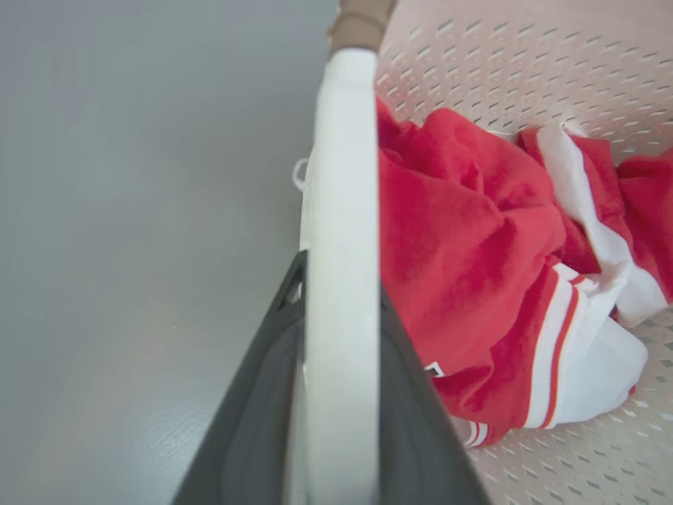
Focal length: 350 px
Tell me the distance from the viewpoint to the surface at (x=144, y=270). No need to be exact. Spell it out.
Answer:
twenty-three centimetres
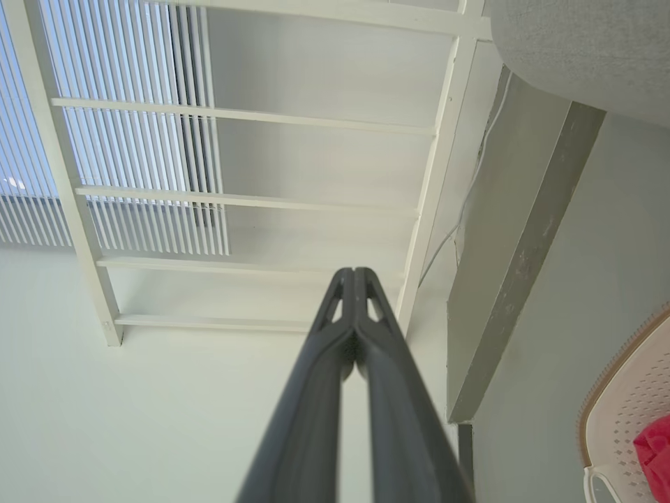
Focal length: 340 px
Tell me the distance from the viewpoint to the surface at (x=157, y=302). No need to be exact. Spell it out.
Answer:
one hundred four centimetres
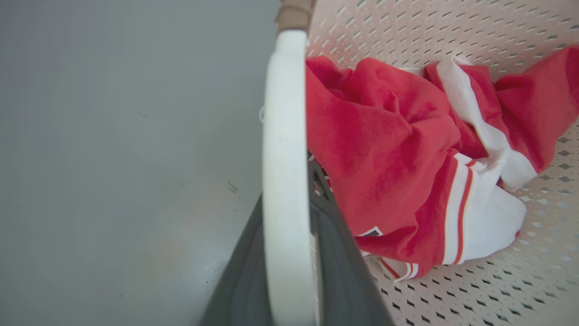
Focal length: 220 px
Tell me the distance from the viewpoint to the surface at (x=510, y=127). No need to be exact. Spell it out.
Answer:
sixteen centimetres
